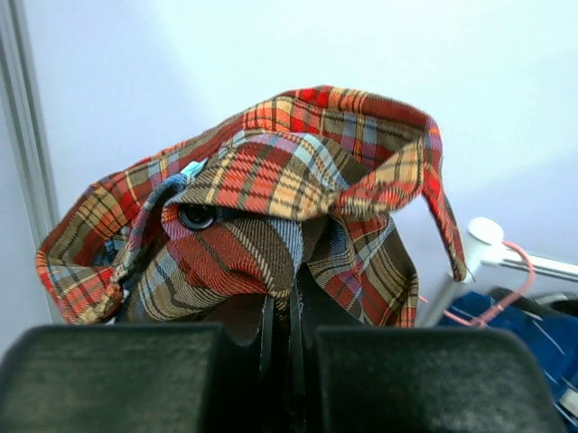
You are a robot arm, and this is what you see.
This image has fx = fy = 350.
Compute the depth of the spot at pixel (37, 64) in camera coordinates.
The depth is 45.0cm.
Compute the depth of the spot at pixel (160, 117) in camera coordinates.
The depth is 47.9cm.
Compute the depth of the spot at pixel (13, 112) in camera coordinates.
The depth is 46.8cm.
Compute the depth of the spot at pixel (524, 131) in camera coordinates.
The depth is 44.4cm.
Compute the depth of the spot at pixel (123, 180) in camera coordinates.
The depth is 14.8cm.
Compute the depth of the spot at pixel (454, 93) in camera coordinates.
The depth is 42.9cm.
